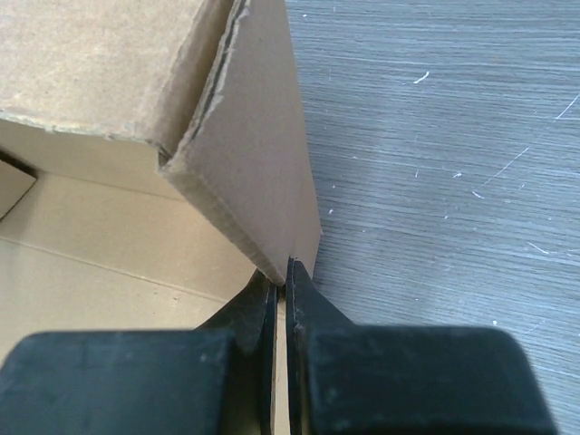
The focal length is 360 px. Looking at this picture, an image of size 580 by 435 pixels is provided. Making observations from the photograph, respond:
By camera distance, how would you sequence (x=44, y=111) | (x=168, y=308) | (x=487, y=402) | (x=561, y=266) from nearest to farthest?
(x=487, y=402), (x=44, y=111), (x=561, y=266), (x=168, y=308)

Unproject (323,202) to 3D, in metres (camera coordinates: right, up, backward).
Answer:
(0.027, 0.014, -0.253)

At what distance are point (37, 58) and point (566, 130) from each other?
274 mm

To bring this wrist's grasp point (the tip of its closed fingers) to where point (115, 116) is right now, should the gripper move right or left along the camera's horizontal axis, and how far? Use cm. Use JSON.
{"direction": "left", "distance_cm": 2.5}

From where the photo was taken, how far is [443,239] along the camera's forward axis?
231 mm

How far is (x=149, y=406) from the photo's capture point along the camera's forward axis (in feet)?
0.100

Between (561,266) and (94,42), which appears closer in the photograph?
(94,42)

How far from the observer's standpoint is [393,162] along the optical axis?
0.800 feet

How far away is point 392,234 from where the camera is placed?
239 millimetres

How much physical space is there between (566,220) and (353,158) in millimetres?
137

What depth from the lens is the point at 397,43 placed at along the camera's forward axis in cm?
25.2

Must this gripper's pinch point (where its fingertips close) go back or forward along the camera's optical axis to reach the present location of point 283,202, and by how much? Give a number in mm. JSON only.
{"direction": "back", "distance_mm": 34}

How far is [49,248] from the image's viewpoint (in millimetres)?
281

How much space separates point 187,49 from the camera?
0.199 ft

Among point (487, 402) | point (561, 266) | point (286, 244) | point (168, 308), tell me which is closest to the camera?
point (487, 402)

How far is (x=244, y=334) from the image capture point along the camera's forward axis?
7.3cm

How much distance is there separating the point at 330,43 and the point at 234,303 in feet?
0.765

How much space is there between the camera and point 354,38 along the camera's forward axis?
0.260 m

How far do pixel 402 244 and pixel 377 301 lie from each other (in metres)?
0.042

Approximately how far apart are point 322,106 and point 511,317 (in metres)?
0.187

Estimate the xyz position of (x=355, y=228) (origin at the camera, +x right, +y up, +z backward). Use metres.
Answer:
(0.048, -0.005, -0.245)

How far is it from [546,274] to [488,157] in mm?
80

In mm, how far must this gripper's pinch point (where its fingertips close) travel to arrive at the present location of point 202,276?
118

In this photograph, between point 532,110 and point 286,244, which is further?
point 532,110

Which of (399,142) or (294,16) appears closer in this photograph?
(399,142)

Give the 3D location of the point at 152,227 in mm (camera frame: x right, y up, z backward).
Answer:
(-98, -4, -262)

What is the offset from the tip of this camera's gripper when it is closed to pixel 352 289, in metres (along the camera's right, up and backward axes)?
(0.048, -0.028, -0.092)
